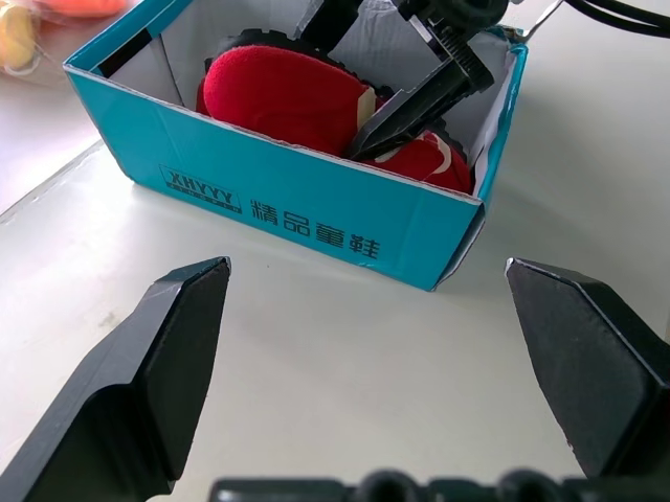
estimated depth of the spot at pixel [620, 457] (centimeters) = 6.5
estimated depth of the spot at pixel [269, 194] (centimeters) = 22.0
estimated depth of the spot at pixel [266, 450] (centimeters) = 19.7
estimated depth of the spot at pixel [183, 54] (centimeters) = 27.5
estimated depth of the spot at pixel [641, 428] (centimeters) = 6.1
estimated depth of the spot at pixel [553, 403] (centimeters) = 8.3
